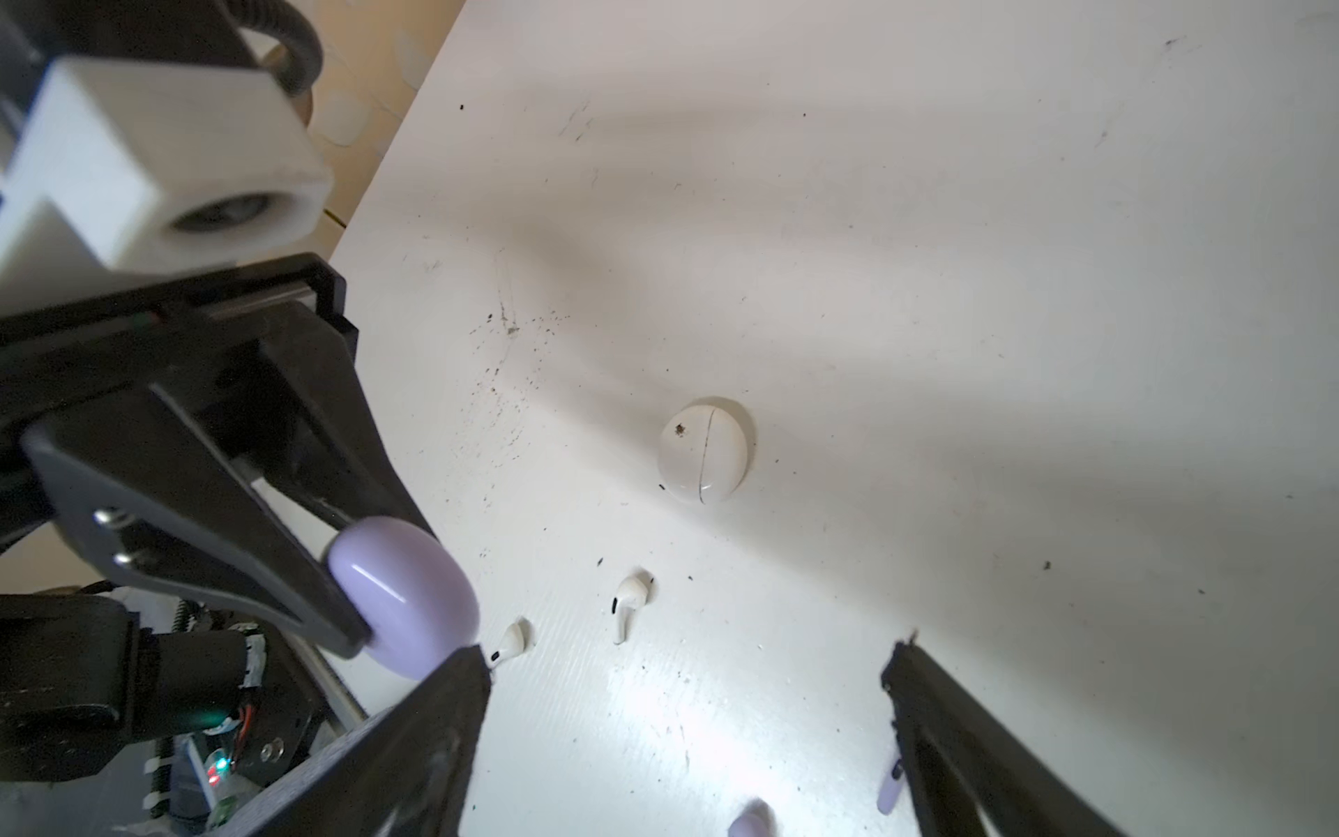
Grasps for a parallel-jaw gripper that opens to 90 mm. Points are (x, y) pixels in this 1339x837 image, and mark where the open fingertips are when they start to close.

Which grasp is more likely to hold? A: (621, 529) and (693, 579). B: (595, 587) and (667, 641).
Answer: B

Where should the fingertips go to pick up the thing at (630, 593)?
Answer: [[614, 568], [654, 626]]

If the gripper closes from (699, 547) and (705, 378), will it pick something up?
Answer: Yes

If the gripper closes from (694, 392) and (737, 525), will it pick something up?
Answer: Yes

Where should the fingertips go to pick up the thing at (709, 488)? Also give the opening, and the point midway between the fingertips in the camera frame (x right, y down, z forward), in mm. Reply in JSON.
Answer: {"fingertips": [[674, 518], [738, 398]], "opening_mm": 70, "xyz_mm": [11, 26, 254]}

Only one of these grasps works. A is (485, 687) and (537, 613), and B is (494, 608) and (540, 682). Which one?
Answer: B

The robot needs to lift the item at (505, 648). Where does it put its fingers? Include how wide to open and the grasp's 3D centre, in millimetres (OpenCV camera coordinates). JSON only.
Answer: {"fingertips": [[499, 604], [531, 687]], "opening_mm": 51, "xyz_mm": [-100, 130, 274]}

